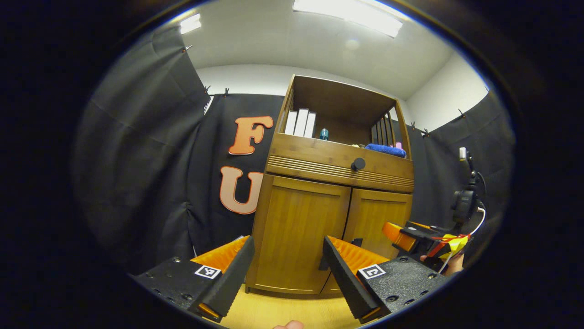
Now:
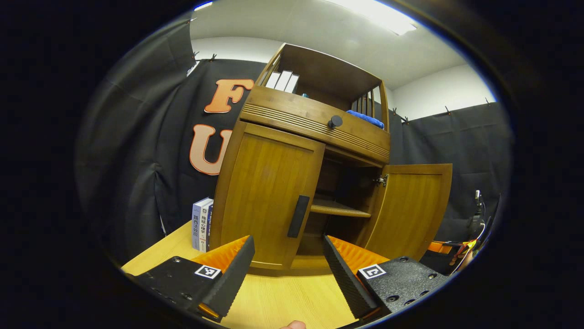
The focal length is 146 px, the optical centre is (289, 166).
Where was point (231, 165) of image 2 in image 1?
[264, 216]
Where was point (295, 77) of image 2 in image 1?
[313, 116]
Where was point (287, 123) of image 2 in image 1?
[312, 172]
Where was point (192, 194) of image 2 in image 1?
[224, 230]
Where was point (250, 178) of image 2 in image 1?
[283, 226]
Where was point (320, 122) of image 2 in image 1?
[343, 166]
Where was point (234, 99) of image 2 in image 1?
[256, 140]
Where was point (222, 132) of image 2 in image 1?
[250, 174]
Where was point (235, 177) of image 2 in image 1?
[269, 226]
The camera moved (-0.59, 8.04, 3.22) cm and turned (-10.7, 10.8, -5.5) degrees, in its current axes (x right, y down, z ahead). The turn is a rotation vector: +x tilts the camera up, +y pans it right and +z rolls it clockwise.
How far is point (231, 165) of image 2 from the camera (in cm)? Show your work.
Same point in image 1: (264, 216)
Lens distortion: too large to triangulate
Estimated depth ≈ 37.2 cm
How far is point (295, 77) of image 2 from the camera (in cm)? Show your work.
Same point in image 1: (313, 116)
Lens distortion: too large to triangulate
Estimated depth ≈ 53.1 cm
